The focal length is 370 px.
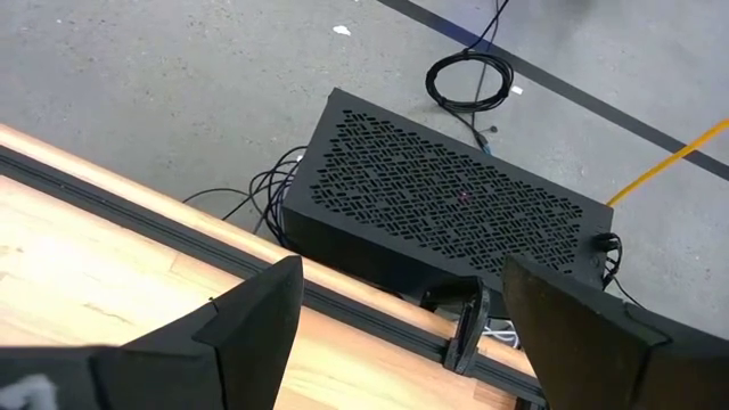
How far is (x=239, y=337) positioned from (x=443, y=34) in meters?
1.615

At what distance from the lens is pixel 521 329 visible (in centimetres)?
9.4

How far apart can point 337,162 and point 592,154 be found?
1306 mm

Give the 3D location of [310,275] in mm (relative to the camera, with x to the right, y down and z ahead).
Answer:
(-46, 56, 307)

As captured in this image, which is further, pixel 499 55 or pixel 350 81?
pixel 499 55

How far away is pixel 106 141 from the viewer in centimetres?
114.2

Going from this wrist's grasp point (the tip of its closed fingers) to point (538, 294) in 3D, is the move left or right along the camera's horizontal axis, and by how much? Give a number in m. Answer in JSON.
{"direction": "right", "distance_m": 0.030}

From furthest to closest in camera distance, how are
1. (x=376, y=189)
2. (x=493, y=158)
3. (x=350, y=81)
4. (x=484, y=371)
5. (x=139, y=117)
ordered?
1. (x=350, y=81)
2. (x=139, y=117)
3. (x=493, y=158)
4. (x=376, y=189)
5. (x=484, y=371)

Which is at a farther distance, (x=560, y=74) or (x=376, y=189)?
(x=560, y=74)

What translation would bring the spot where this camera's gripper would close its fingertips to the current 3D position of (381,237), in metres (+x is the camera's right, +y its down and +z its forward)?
(0.016, 0.032, 0.517)

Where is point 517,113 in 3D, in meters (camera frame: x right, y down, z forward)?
(0.607, -0.376, 1.467)

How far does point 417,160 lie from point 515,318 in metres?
0.589

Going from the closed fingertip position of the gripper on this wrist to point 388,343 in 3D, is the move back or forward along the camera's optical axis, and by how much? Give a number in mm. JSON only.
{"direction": "forward", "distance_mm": 205}

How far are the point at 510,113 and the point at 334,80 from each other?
0.707 m

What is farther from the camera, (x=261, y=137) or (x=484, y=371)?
(x=261, y=137)

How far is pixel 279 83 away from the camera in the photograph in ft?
4.245

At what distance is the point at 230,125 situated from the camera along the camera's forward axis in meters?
1.229

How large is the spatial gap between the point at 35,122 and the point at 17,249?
1.157m

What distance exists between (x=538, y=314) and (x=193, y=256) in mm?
279

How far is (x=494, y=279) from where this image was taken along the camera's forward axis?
648 mm

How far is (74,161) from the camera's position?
0.307 m

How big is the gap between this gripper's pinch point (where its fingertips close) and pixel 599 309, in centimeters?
5.2

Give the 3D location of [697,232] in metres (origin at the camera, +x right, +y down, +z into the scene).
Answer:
(1.379, 0.105, 1.517)

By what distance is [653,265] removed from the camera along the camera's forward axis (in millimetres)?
1442

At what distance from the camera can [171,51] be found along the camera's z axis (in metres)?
1.245

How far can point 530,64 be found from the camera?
1.534m

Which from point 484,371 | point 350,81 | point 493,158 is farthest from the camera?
point 350,81
